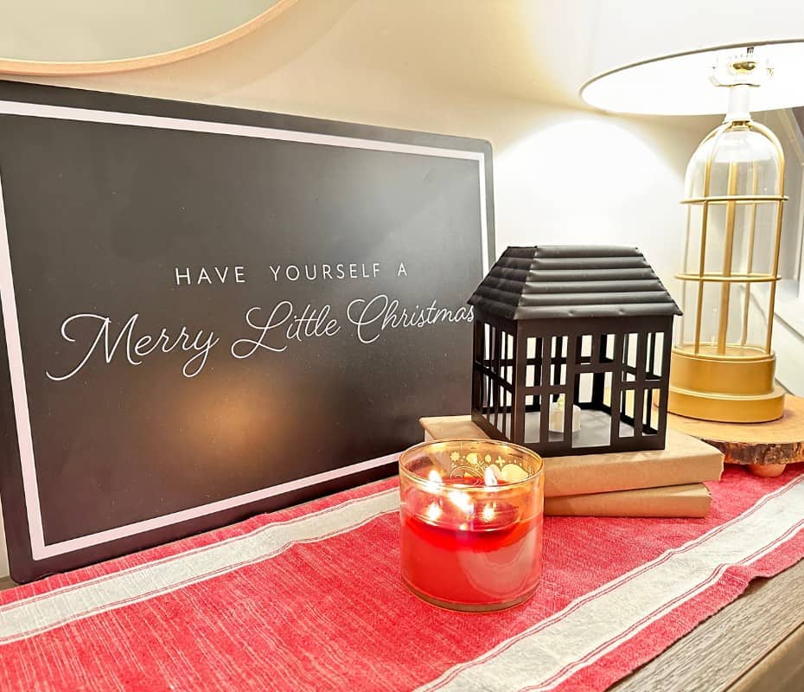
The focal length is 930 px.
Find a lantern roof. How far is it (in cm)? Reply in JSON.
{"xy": [572, 285], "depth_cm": 68.3}
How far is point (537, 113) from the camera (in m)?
0.887
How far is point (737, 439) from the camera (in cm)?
77.0
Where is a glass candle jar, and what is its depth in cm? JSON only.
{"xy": [472, 522], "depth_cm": 57.8}
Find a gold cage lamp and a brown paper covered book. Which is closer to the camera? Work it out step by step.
Gold cage lamp: pixel (730, 265), depth ≈ 85.5 cm
Brown paper covered book: pixel (611, 465), depth ≈ 68.4 cm
Depths: 68.4 < 85.5
Closer to the camera: brown paper covered book
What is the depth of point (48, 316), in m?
0.622
